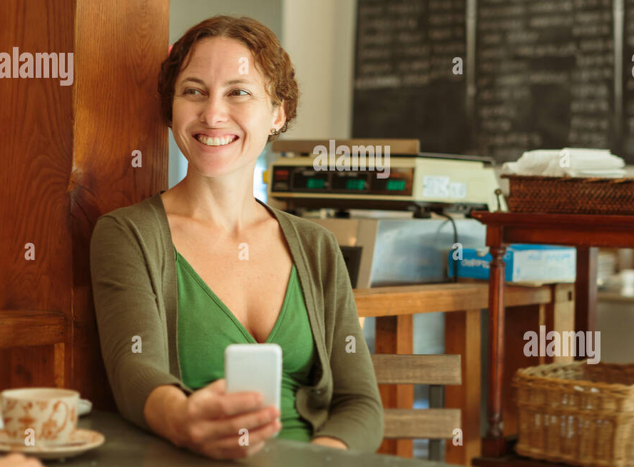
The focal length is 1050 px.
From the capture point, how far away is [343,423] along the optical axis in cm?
161

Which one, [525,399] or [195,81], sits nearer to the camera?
[195,81]

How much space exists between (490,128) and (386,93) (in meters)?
0.56

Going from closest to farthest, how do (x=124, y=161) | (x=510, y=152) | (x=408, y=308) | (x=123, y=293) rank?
(x=123, y=293)
(x=124, y=161)
(x=408, y=308)
(x=510, y=152)

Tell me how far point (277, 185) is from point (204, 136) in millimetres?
1140

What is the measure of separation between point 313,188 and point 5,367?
1140mm

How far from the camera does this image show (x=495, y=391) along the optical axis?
2607 mm

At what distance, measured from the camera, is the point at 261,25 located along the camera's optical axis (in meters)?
1.77

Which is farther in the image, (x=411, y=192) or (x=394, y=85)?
(x=394, y=85)

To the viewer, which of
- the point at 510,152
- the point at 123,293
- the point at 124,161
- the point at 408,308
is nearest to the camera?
the point at 123,293

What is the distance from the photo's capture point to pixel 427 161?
106 inches

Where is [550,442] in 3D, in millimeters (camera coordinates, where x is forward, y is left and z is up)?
(2508, -555, -496)

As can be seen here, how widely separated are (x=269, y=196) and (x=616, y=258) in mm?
1759

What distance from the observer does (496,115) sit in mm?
4670

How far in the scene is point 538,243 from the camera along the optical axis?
8.55ft

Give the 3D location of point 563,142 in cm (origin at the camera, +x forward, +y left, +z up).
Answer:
(451, -107, 39)

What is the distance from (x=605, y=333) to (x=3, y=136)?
2483 millimetres

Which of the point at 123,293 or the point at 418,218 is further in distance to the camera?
the point at 418,218

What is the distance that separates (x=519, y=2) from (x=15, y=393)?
3.86m

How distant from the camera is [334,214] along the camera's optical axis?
9.73 feet

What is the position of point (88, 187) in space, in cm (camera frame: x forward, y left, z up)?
(179, 38, 8)

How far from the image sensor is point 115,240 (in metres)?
1.61

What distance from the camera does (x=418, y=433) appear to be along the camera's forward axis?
1861 millimetres
